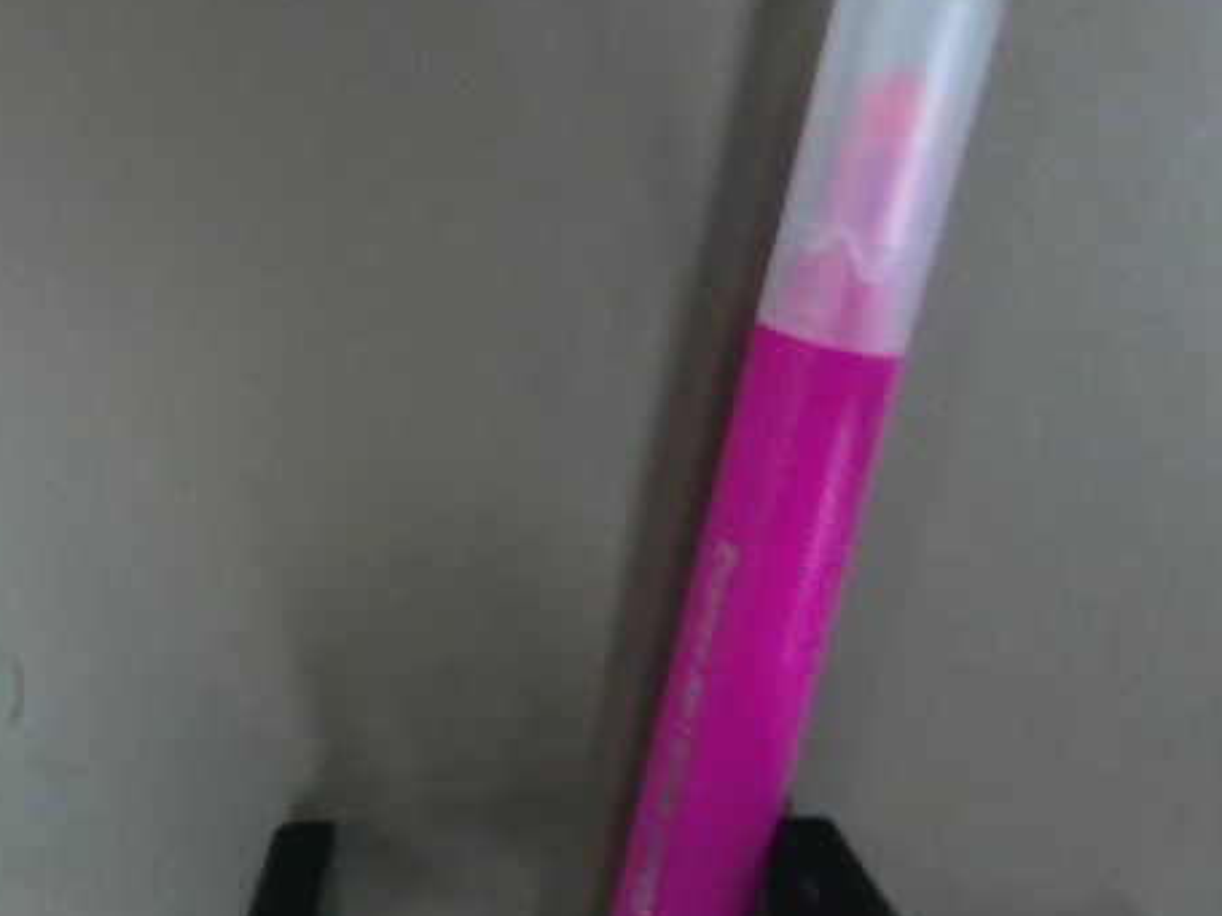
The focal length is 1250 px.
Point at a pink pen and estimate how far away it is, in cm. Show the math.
Location: (911, 36)
Endpoints: (709, 510), (849, 546)
Span in the image = √((849 − 709)² + (546 − 510)²) = 145 px
Physical span ≈ 1.5 cm
Depth = focal length × physical span / span in the image = 1250 × 1.5 / 145 = 12.9 cm
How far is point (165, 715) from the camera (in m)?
0.146
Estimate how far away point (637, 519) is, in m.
0.141
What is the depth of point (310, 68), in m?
0.126
